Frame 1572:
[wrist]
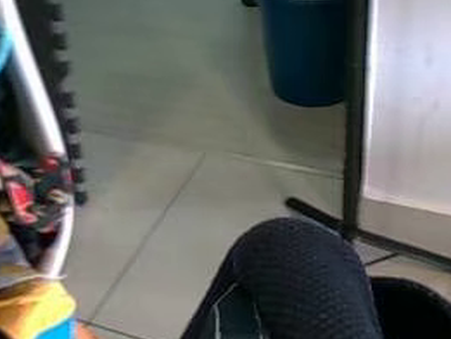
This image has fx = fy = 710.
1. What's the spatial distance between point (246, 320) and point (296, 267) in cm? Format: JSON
{"estimate_cm": 1.3}
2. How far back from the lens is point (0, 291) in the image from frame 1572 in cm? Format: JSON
{"estimate_cm": 69.3}
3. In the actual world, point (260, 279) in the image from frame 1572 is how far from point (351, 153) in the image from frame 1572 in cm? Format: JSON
{"estimate_cm": 103.9}
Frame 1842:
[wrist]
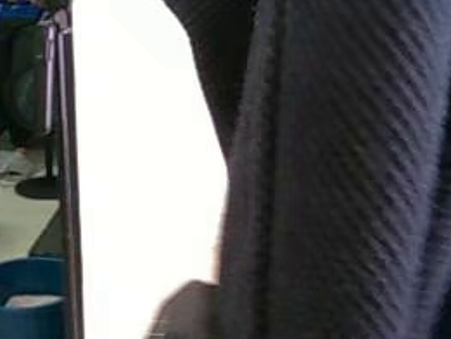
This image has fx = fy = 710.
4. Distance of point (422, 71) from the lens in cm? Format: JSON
{"estimate_cm": 6.1}
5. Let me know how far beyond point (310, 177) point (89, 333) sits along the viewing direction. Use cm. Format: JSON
{"estimate_cm": 100.5}
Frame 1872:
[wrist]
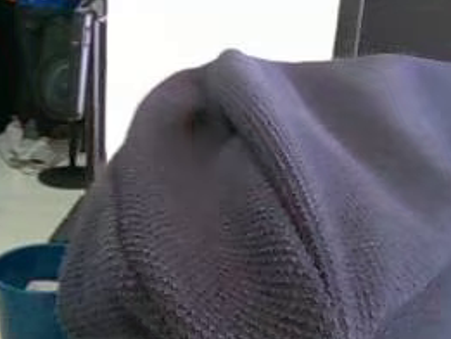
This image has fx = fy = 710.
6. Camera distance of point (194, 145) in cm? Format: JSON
{"estimate_cm": 10.0}
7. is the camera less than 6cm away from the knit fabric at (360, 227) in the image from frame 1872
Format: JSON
{"estimate": false}
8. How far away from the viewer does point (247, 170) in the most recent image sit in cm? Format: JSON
{"estimate_cm": 9.1}
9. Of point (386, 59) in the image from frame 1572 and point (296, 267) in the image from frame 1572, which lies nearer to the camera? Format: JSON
{"estimate": "point (296, 267) in the image from frame 1572"}
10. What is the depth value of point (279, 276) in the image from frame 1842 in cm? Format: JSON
{"estimate_cm": 6.4}
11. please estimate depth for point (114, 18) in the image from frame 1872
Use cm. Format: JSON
{"estimate_cm": 104.9}
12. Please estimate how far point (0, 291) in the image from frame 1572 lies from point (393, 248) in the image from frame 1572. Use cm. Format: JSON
{"estimate_cm": 66.5}
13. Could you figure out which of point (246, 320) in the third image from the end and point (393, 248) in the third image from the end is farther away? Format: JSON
{"estimate": "point (393, 248) in the third image from the end"}
